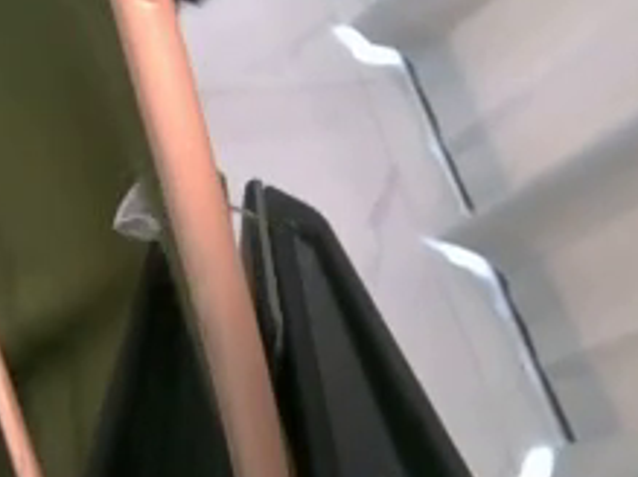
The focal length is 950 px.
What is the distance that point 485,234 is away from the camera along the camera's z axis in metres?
1.568

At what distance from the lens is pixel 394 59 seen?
5.608ft

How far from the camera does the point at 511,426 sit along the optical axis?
60.47 inches

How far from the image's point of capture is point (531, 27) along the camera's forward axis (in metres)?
1.536

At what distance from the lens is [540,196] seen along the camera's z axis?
1469mm

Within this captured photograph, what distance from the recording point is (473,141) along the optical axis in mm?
1654

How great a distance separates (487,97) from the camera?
162.2cm

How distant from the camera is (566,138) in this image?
1.520 meters
